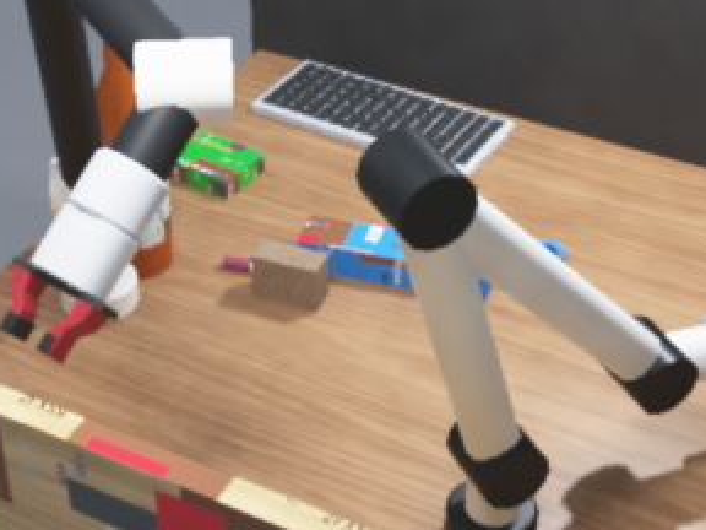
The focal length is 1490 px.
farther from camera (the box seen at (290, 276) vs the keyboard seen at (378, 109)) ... The keyboard.
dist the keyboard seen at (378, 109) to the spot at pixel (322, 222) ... 28 centimetres.
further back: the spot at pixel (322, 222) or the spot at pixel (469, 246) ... The spot at pixel (322, 222).
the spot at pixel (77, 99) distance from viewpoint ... 132 centimetres.
